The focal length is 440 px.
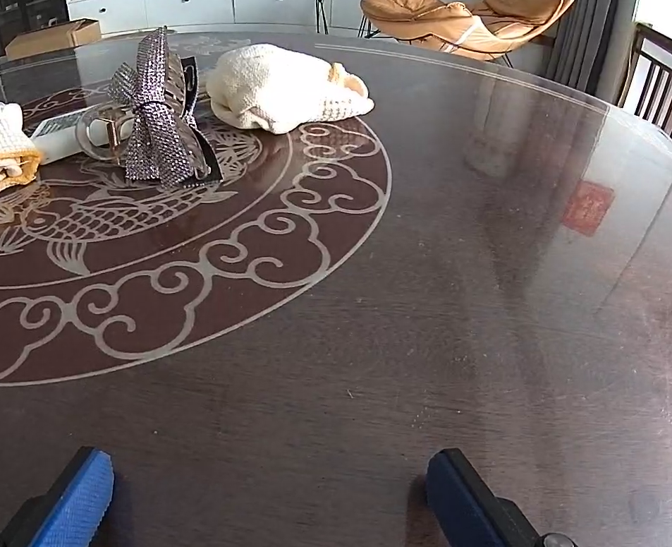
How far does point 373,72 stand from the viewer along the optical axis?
384 millimetres

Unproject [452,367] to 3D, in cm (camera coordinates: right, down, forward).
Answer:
(4.1, 3.1, 14.5)

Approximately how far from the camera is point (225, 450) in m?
0.11

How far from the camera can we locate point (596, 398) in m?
0.14

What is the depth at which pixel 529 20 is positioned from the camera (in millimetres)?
1553

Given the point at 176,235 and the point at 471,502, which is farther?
the point at 176,235

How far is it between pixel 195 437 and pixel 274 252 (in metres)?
0.09

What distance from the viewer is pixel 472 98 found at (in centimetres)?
36.7

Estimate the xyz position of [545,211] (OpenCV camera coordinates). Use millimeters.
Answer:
(124, -39, 234)

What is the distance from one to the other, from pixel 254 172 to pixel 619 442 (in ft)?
0.69

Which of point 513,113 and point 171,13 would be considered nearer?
point 513,113

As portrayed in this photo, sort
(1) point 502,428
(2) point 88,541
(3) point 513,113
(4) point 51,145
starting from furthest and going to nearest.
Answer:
(3) point 513,113 → (4) point 51,145 → (1) point 502,428 → (2) point 88,541

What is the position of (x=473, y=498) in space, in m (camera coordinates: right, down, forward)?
(0.033, 0.048, 0.085)

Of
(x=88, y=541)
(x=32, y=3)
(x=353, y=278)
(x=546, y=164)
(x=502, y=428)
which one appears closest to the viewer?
(x=88, y=541)

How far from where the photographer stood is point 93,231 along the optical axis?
0.18 metres

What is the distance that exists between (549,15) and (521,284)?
193.7cm

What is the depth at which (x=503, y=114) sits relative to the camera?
1.140ft

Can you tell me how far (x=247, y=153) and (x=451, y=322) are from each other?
0.486ft

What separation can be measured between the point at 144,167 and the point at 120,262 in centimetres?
5.2

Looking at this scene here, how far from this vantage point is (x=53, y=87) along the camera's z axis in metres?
0.34

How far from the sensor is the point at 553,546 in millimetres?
66

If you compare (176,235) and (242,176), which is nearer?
(176,235)

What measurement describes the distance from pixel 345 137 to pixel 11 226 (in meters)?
0.20
